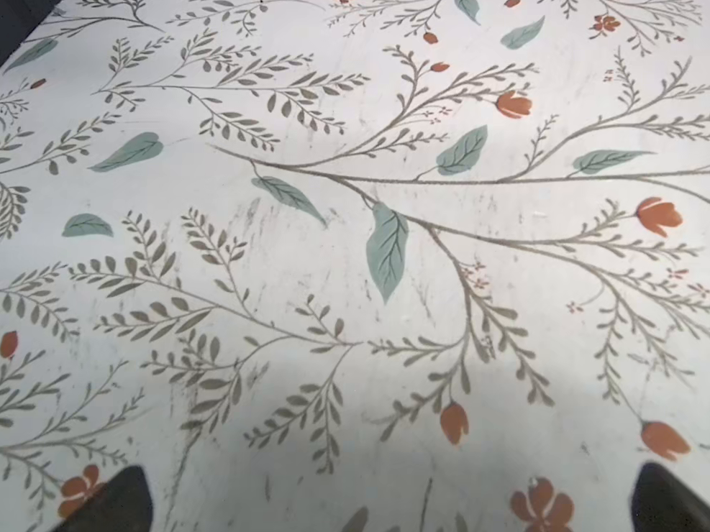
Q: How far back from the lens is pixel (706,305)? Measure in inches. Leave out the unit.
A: 5.8
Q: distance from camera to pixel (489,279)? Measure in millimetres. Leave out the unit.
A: 165
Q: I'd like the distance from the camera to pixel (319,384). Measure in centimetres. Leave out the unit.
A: 15.6
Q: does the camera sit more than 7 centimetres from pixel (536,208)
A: yes
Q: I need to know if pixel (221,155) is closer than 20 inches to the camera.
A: yes
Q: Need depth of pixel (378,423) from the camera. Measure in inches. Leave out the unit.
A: 5.8
